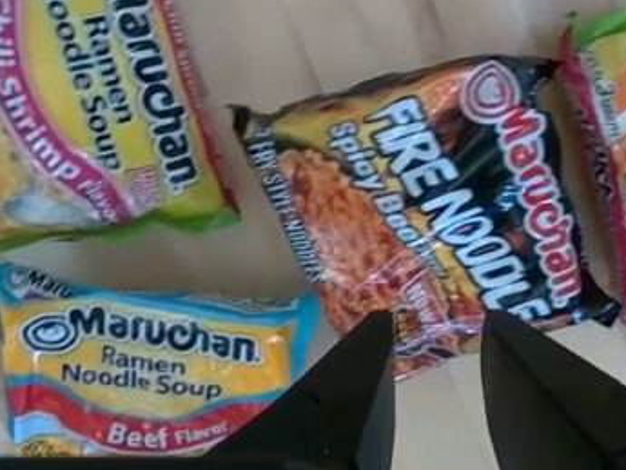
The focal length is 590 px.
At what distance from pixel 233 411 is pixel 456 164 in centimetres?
14.7

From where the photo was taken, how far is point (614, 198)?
20.6cm

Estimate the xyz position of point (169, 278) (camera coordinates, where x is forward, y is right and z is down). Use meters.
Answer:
(0.280, -0.064, 0.020)

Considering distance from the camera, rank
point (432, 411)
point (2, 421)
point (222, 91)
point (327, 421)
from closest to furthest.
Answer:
1. point (327, 421)
2. point (222, 91)
3. point (432, 411)
4. point (2, 421)

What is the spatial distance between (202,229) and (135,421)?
9.0cm

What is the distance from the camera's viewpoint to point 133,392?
262mm

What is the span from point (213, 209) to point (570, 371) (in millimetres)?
189

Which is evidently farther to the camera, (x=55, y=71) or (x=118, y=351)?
(x=118, y=351)

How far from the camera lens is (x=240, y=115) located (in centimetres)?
22.3

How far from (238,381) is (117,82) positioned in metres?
0.130

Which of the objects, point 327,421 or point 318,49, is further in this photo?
point 318,49

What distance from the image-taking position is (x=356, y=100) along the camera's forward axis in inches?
8.25

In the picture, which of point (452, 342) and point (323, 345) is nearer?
point (452, 342)

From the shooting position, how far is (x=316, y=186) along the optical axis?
8.29 inches

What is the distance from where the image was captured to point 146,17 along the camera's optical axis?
22.1 cm

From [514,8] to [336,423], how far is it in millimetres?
210

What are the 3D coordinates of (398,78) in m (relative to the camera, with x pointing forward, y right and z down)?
(0.213, 0.032, -0.057)

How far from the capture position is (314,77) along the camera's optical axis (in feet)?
0.804

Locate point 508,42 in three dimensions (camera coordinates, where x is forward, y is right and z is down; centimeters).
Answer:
(23.0, 7.9, -7.8)

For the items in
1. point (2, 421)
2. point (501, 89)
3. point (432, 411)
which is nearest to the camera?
point (501, 89)

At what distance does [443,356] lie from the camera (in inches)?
9.04

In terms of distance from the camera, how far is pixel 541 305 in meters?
0.213

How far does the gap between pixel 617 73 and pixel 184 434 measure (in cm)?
22.6
